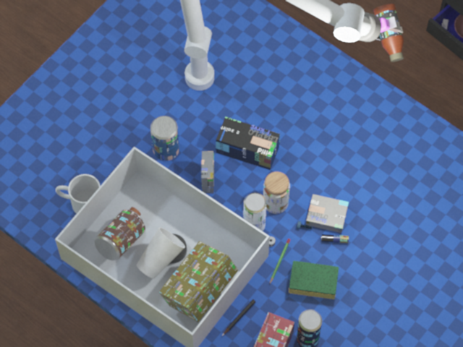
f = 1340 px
The scene depth at the box at (207, 172) is 10.6 feet.
The depth of the can at (119, 235) is 10.2 feet.
Between point (128, 341) and the can at (119, 235), the distance is 2.8 feet.
The z-distance from the camera to the pencil at (280, 259) is 10.6 feet.
